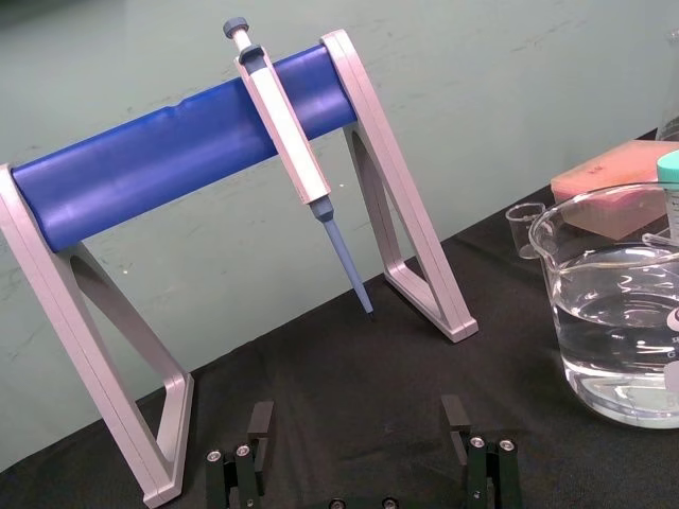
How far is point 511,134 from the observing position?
2.925 feet

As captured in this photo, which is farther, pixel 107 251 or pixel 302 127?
pixel 107 251

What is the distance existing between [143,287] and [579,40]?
1000mm

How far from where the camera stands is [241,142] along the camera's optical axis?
0.345 metres

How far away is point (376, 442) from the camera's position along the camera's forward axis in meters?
0.317

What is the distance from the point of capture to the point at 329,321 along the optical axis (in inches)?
19.19

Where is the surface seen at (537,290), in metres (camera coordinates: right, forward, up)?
(0.186, 0.402, -0.034)

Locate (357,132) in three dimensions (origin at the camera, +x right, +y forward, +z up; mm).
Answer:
(13, 382, 111)

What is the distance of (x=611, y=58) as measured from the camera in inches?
35.83

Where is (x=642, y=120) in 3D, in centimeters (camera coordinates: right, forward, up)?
(71.1, 99.1, 32.0)

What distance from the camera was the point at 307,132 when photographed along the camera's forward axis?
0.354 meters

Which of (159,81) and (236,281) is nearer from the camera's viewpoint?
(159,81)

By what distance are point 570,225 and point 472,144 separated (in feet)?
2.080

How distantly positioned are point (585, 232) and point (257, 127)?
0.256 metres

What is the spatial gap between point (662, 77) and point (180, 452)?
1.216m

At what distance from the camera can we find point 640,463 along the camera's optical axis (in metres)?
0.235

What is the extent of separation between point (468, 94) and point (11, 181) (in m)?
0.760

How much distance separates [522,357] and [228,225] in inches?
22.02

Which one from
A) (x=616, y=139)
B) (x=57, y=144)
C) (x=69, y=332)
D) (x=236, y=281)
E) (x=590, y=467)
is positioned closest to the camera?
(x=590, y=467)

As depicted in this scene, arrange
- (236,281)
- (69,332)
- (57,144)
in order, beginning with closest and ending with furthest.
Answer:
(69,332)
(57,144)
(236,281)

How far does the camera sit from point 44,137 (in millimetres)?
612

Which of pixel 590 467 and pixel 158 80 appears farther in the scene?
pixel 158 80

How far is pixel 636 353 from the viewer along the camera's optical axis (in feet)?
0.754
